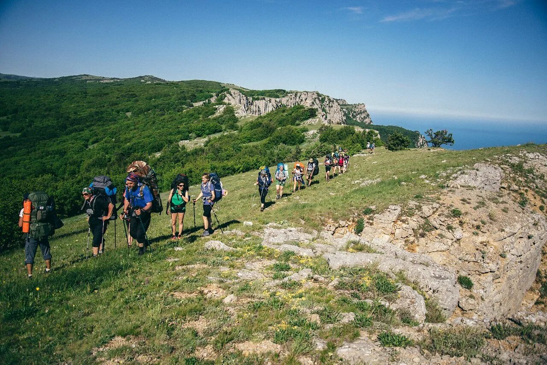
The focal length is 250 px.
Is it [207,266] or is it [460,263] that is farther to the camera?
[460,263]

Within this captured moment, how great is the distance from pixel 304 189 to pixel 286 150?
40.2m

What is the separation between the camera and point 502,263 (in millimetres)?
12375

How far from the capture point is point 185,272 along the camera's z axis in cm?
747

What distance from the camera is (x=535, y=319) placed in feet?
17.5

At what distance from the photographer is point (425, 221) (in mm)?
13734

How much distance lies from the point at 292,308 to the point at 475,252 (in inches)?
465

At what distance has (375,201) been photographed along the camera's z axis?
51.3 ft

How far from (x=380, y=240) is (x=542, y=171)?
711 inches

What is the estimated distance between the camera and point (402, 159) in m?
26.6

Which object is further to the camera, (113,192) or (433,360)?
(113,192)

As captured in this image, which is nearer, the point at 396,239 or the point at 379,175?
the point at 396,239

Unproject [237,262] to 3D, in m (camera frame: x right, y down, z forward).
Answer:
(-1.17, 2.62, 8.30)

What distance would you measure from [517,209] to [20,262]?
25722 millimetres

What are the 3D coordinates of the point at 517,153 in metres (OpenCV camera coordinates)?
(21.26, -2.52, 22.00)

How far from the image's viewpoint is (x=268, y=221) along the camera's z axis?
1313 centimetres

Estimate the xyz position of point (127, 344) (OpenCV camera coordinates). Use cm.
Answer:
(-268, 297, 462)

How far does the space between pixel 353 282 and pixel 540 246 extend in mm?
15803

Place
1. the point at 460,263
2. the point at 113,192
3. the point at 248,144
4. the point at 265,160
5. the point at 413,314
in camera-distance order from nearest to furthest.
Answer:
the point at 413,314, the point at 113,192, the point at 460,263, the point at 265,160, the point at 248,144

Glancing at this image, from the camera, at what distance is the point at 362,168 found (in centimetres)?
2634

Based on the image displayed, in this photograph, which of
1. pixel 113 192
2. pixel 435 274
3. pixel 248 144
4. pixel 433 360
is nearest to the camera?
pixel 433 360

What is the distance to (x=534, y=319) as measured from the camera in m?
5.32

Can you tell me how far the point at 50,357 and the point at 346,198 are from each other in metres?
15.2
